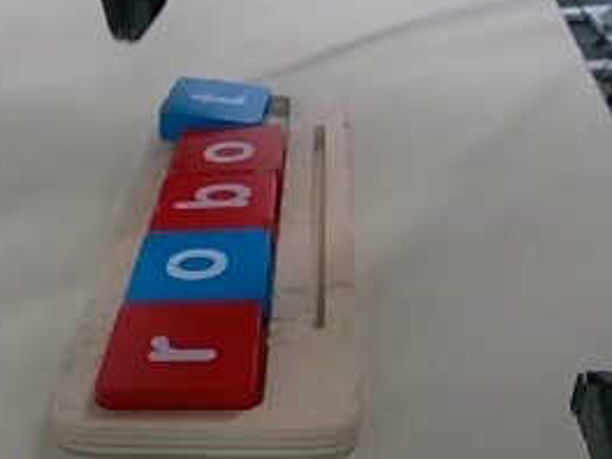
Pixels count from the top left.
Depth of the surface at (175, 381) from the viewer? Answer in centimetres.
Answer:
17.3 cm.
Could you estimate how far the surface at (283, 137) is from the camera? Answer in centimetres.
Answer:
27.9 cm.
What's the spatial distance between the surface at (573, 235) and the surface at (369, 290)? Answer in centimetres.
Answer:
5.6 cm.
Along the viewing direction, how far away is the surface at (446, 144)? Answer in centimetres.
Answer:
29.5 cm.
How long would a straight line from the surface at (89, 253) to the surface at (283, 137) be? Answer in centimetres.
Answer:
6.9 cm.
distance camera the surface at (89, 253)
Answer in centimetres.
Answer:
25.3 cm.
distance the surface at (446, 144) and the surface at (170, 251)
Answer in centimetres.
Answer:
11.2 cm.
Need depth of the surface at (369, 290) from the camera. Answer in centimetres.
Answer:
23.3 cm.
